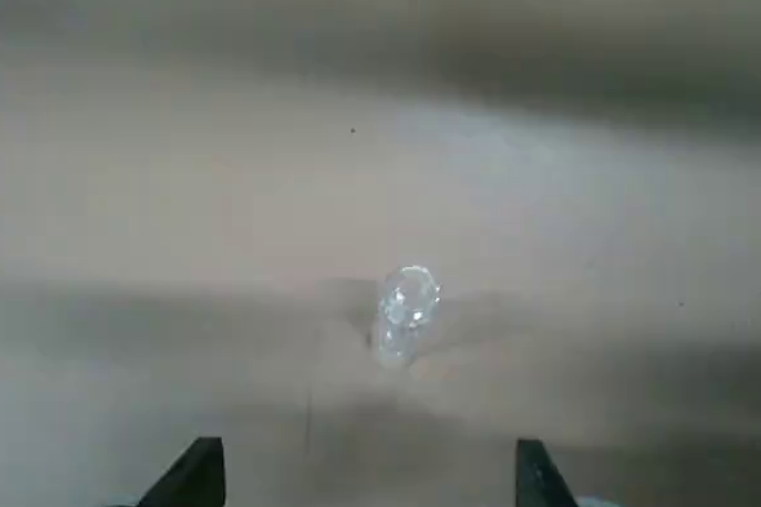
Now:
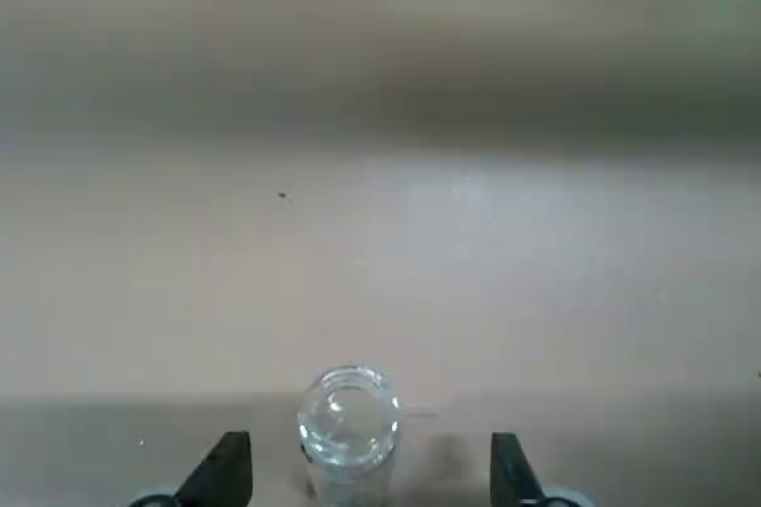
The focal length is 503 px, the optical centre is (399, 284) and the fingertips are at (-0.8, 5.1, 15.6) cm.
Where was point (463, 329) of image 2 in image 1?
[482, 247]
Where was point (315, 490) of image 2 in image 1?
[372, 340]
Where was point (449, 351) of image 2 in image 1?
[471, 262]
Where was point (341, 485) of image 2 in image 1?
[392, 336]
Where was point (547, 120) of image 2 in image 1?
[569, 83]
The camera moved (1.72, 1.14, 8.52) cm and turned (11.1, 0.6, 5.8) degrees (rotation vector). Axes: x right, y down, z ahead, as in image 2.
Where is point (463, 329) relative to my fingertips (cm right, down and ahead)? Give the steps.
Match in image 1: (482, 247)
Lens distortion: small, but the point shifts too little to triangulate reliably
Estimated depth ≈ 21.4 cm
Right of the camera = (x - centre x) * depth / focal length = (463 - 399) * 21.4 / 503 = 2.7 cm
Down from the camera = (y - centre y) * depth / focal length = (329 - 284) * 21.4 / 503 = 1.9 cm
Offset = (right, down, depth) - fingertips = (2.7, 1.9, 21.4) - (-0.8, 5.1, 15.6) = (3.5, -3.2, 5.8) cm
If I closed now, would that point be between the fingertips? no
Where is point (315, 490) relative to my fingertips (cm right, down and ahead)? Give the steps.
Match in image 1: (372, 340)
Lens distortion: small
With the camera's turn undone = (372, 340) rotated by (-11.1, -0.6, -5.8) degrees = (377, 445)
Shift in x = 377 - 315 = 62 px
Pixels from centre = 377 - 399 = -22 px
Depth = (focal length * move right - pixels from centre * move ahead) / shift = (503 * 1.72 - (-22) * 8.52) / 62 = (865.16 - (-187.44)) / 62 = 1052.6 / 62 = 17.0 cm
Right of the camera = (x - centre x) * depth / focal length = (315 - 399) * 17.0 / 503 = -2.8 cm
Down from the camera = (y - centre y) * depth / focal length = (490 - 284) * 17.0 / 503 = 7.0 cm
Offset = (right, down, depth) - fingertips = (-2.8, 7.0, 17.0) - (-0.8, 5.1, 15.6) = (-2.0, 1.9, 1.4) cm
If I closed now, would that point be between the fingertips? no
